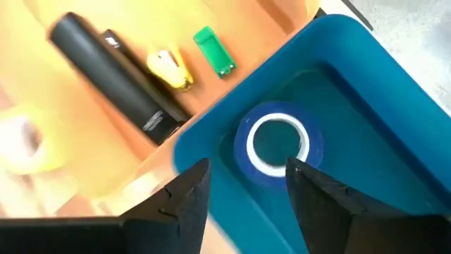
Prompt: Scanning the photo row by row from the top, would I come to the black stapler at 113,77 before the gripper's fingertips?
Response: yes

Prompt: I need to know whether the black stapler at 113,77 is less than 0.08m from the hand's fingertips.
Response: no

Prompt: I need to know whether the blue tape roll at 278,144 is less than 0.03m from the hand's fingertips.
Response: no

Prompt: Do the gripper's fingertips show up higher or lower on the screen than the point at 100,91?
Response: lower

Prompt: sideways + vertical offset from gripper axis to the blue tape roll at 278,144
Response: right by 0.029m; down by 0.020m

